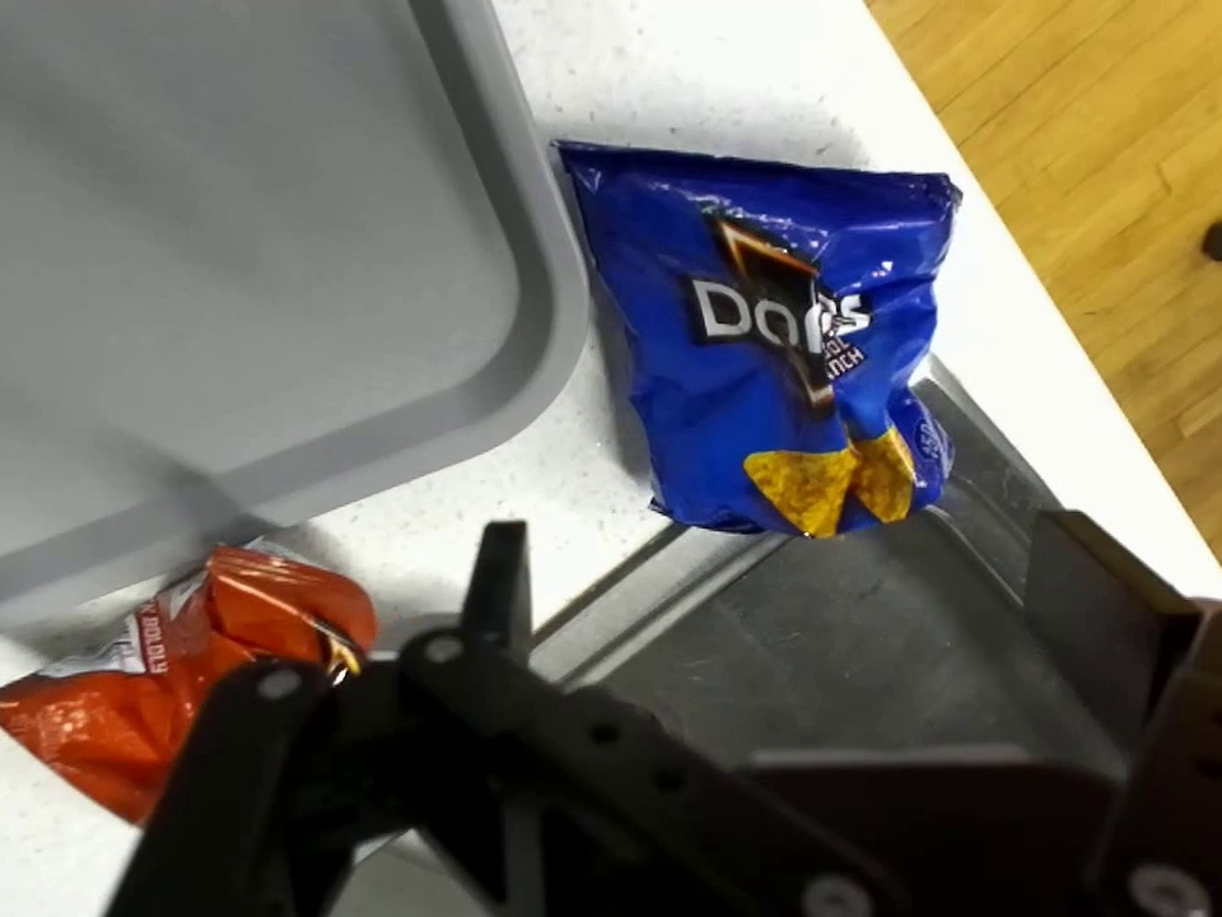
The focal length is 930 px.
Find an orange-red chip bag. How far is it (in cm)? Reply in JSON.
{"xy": [96, 711], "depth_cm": 29.9}
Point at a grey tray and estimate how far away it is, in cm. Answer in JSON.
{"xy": [186, 271], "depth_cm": 27.3}
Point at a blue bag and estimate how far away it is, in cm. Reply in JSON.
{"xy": [769, 259], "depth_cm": 24.7}
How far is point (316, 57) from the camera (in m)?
0.248
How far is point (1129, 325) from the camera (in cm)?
142.3
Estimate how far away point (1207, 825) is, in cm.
7.5
